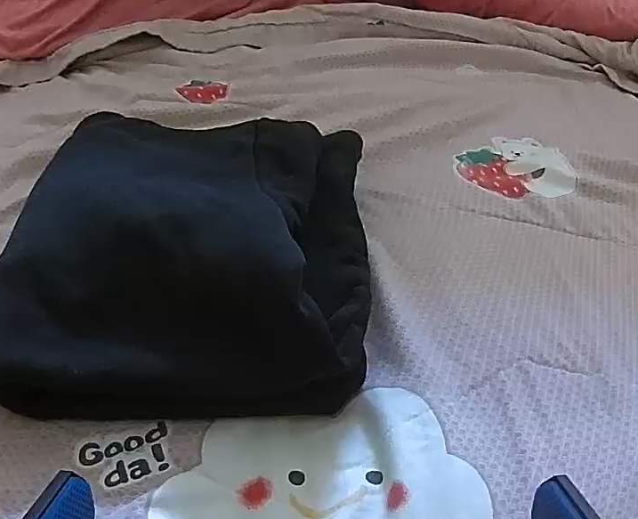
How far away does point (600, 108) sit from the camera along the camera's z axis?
502mm

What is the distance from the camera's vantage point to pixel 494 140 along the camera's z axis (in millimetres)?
433

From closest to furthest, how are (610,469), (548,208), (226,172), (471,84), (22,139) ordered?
(610,469) → (226,172) → (548,208) → (22,139) → (471,84)

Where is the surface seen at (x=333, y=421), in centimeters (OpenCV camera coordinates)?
(0.7, 7.3, 24.1)

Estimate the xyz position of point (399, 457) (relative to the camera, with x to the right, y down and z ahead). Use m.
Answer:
(0.035, 0.083, 0.218)

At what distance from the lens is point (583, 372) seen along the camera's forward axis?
25.2 centimetres

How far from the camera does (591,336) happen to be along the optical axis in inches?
10.66

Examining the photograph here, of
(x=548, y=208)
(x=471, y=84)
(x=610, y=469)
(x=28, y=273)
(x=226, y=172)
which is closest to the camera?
(x=610, y=469)

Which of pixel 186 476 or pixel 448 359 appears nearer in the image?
pixel 186 476

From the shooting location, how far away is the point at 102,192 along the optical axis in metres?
0.28

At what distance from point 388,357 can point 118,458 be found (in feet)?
0.45

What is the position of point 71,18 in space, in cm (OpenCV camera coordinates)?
(-31.0, -31.8, 59.9)

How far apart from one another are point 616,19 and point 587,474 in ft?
1.94

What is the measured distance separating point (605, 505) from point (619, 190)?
0.857 ft

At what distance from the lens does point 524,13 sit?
0.59 metres

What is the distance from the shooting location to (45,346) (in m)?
0.23

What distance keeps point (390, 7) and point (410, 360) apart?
47.9 centimetres

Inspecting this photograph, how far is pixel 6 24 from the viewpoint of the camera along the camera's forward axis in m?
0.58

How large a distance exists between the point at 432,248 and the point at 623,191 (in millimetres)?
173

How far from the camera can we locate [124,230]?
0.859ft

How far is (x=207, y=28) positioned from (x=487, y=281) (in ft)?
1.59

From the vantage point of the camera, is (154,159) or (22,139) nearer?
(154,159)
